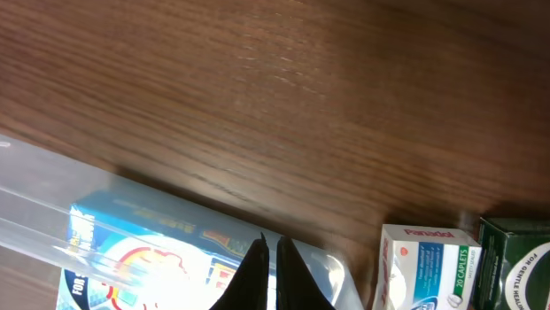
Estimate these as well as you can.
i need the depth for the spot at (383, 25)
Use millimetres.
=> Roughly 174 mm.
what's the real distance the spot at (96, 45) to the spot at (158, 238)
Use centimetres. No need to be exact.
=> Close to 14 cm.
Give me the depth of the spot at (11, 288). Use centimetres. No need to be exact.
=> 23 cm or so.
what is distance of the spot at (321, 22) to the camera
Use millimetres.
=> 177 mm, roughly.
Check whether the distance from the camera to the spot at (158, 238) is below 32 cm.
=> Yes
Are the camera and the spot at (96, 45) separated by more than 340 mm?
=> No
